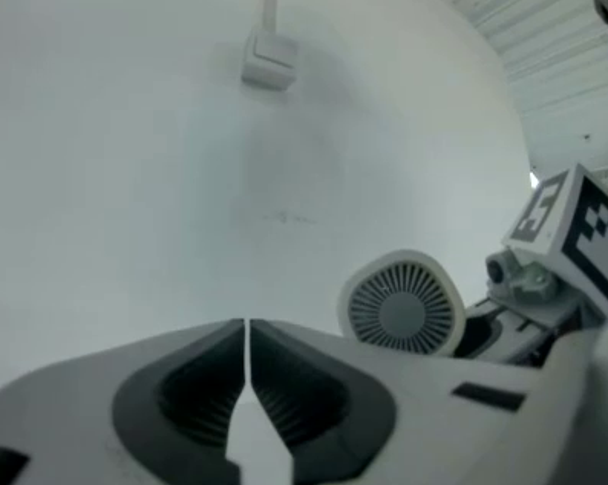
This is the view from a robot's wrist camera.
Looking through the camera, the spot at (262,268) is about three hundred forty-six millimetres away.
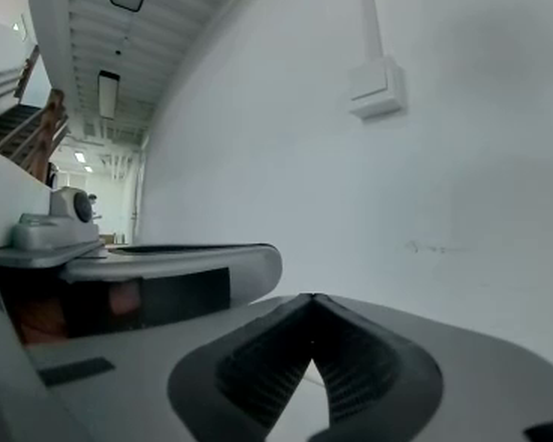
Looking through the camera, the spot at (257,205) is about six hundred thirty-nine millimetres away.
